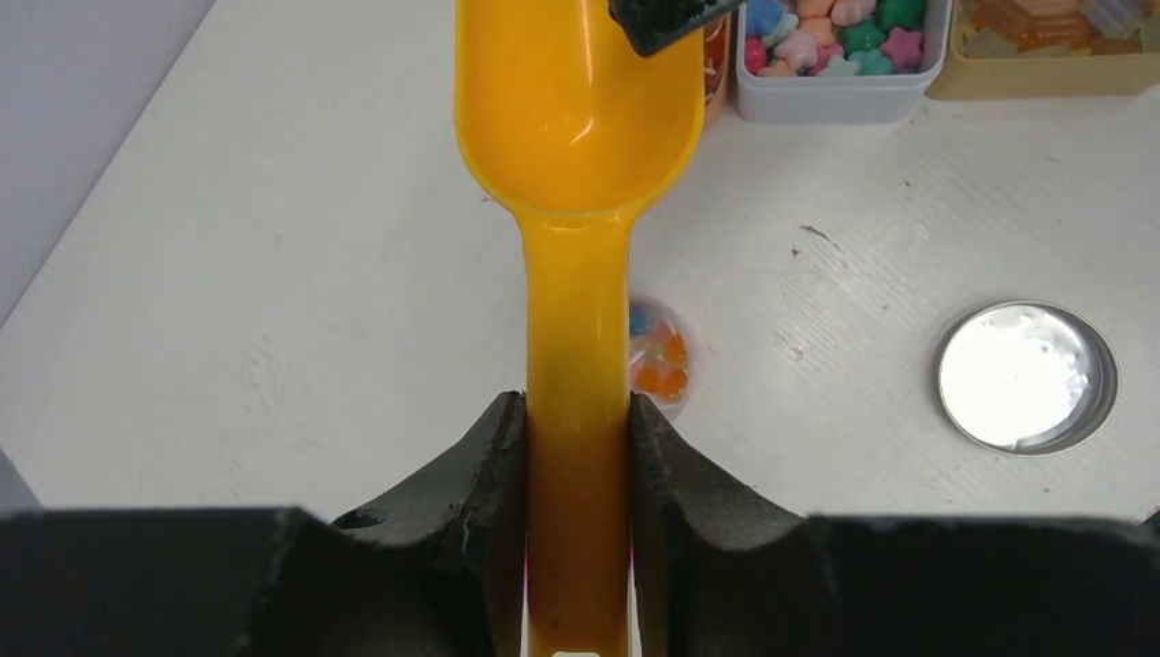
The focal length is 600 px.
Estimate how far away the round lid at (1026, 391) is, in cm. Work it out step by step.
Physical size ≈ 8.5 cm
Opposite edges: (1026, 301), (1026, 455)
Apparent size = 455 − 301 = 154 px
Distance from the camera = focal length × physical size ÷ apparent size = 600 × 8.5 ÷ 154 = 33.1 cm
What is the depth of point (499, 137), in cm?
13.0
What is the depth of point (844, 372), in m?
0.354
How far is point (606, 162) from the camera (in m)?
0.129
